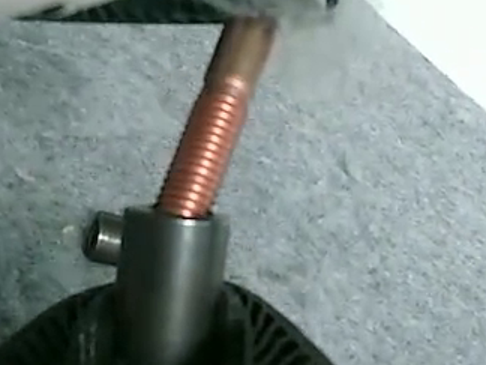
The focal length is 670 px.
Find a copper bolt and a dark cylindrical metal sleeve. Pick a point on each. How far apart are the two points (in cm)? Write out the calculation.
Copper bolt: pixel (219, 111), depth: about 12.2 cm
Dark cylindrical metal sleeve: pixel (173, 256), depth: about 10.6 cm
Gap in the image plane: about 2.5 cm
Depth gap = 12.2 - 10.6 = 1.6 cm
Distance = sqrt(gap in the image plane^2 + depth gap^2) = sqrt(2.5^2 + 1.6^2) = 3.0 cm
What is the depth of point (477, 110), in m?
0.427
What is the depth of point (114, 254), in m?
0.223
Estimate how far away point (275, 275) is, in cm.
25.9
